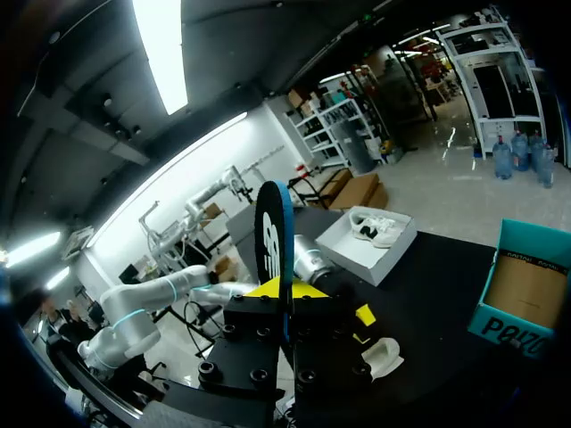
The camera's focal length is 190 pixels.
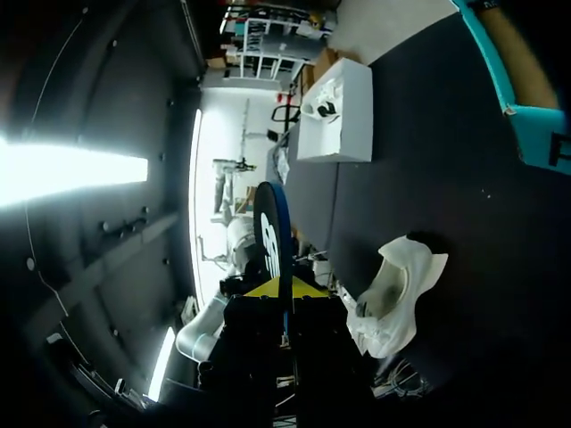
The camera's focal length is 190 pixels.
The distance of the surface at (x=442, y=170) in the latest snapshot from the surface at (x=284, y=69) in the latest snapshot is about 17.3 ft.
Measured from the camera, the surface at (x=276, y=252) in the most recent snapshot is 0.4 ft away.
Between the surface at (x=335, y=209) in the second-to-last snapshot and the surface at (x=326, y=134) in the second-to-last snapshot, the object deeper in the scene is the surface at (x=326, y=134) in the second-to-last snapshot.
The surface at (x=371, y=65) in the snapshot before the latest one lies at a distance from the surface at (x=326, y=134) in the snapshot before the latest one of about 9.0 ft.
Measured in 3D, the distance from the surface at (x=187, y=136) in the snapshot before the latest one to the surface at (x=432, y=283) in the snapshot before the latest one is 17.3 ft.
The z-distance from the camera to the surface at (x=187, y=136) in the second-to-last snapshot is 13.6 ft.
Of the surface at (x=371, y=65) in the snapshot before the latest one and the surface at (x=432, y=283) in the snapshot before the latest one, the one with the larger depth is the surface at (x=371, y=65) in the snapshot before the latest one.
